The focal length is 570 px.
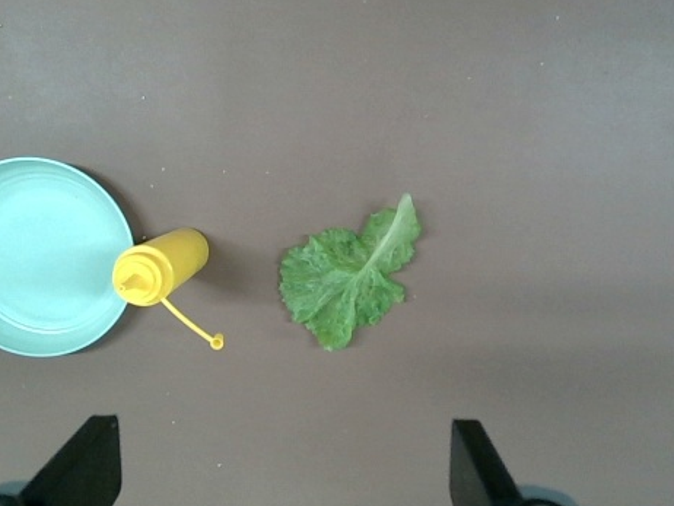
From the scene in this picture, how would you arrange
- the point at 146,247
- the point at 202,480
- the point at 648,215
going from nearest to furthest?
the point at 146,247 < the point at 648,215 < the point at 202,480

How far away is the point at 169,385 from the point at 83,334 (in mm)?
102

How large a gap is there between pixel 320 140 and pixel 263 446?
1.078 feet

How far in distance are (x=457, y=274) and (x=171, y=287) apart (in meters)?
0.290

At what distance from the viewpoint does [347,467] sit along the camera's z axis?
614 millimetres

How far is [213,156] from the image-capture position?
556mm

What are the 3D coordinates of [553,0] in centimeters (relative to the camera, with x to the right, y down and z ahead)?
(20.9, -24.4, 53.5)

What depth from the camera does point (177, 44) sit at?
536mm

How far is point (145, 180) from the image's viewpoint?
0.559 meters

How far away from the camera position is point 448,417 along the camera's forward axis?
60.6 centimetres

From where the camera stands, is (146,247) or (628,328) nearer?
(146,247)

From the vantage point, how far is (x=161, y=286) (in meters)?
0.420

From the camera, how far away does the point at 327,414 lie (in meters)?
0.604

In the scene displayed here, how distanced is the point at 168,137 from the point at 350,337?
269 mm

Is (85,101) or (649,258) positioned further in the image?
(649,258)

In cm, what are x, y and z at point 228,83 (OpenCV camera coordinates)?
(-10.6, -16.6, 54.3)

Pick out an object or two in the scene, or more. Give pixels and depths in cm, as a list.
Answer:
- lettuce (346,279): 55.9 cm

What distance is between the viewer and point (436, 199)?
0.567 meters
